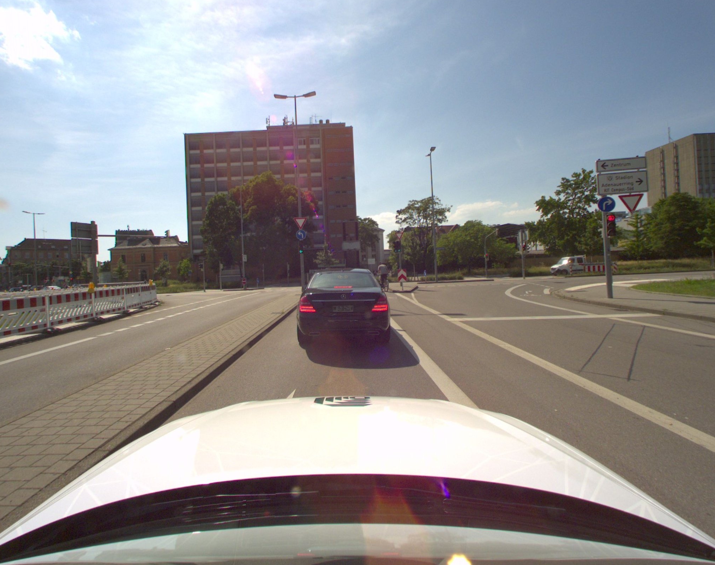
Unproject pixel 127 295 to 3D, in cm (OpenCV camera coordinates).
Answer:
(-979, 55, 1398)

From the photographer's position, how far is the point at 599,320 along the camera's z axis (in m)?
9.39

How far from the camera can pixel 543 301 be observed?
46.8ft

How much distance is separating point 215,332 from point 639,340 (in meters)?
8.54

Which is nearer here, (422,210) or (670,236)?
(670,236)

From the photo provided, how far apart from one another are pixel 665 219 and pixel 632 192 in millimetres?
59412

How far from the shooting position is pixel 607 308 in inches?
465

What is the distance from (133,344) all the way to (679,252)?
7270 centimetres

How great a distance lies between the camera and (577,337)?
739 cm

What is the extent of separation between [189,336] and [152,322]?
4.22m

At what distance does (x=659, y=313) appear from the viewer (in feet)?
34.5

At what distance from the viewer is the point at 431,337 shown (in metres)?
7.41

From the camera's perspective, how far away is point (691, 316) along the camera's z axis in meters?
9.59

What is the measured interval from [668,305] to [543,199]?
4835cm

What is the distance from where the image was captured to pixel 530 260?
2530 inches

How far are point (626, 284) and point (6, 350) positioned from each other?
80.3 ft

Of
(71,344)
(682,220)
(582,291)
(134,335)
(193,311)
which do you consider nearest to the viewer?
(71,344)

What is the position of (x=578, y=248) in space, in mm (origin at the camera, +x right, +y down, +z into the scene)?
(31490, -4826, 50944)

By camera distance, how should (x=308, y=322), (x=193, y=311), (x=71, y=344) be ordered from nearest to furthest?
(x=308, y=322) → (x=71, y=344) → (x=193, y=311)

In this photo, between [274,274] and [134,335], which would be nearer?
[134,335]

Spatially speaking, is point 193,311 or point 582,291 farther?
point 582,291

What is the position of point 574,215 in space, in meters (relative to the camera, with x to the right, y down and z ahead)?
(33.63, -10.39, 55.20)

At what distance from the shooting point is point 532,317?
10.1 meters
